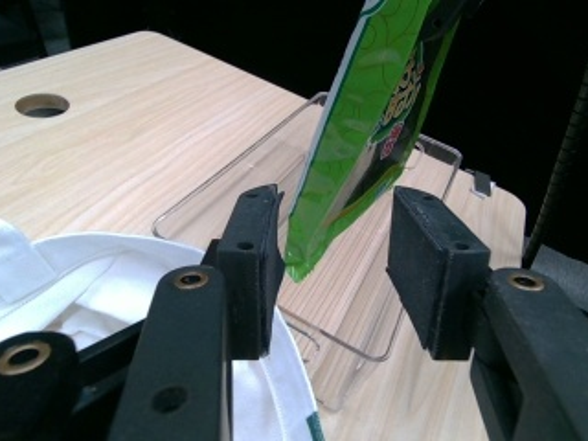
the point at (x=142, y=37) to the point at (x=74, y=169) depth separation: 219 millimetres.
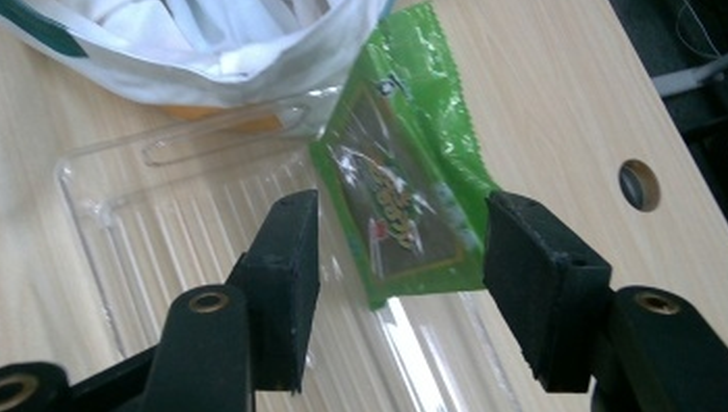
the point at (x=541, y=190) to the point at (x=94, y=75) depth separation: 142 millimetres.
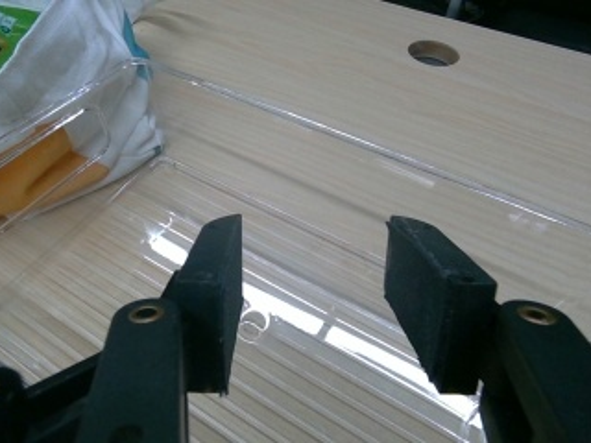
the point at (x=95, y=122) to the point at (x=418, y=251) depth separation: 149 millimetres.
